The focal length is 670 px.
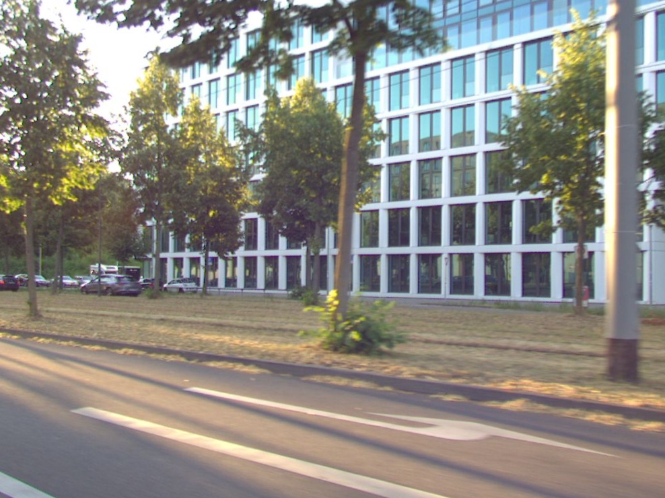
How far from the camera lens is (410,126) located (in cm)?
5050

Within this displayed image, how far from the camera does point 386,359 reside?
9463mm

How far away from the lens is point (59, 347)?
12274mm

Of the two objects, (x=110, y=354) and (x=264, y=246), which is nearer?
(x=110, y=354)

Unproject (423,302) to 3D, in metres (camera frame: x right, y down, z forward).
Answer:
(6.43, 3.68, 48.09)

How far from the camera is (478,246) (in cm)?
4659

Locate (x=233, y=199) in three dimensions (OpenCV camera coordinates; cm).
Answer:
(-682, -327, 4619)

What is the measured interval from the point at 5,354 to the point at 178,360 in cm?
347

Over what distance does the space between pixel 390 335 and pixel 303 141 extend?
16.3 meters

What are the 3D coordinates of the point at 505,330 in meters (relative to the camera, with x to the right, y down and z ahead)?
(4.02, 1.86, 15.79)

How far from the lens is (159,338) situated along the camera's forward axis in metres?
12.7

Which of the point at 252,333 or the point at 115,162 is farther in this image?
the point at 115,162

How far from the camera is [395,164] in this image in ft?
168

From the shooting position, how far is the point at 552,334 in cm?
1486

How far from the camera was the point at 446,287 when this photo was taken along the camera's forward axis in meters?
43.8

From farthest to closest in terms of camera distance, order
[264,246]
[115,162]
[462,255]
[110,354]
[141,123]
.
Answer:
1. [264,246]
2. [462,255]
3. [115,162]
4. [141,123]
5. [110,354]

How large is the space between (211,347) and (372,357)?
10.0ft

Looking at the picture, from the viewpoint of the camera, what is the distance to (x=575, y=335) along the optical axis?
14607mm

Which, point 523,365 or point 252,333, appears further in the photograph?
point 252,333

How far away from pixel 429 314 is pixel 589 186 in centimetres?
599

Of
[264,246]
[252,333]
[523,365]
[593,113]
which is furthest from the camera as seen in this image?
[264,246]

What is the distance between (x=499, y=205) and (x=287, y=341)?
1418 inches

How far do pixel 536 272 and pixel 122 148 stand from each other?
27.1 meters
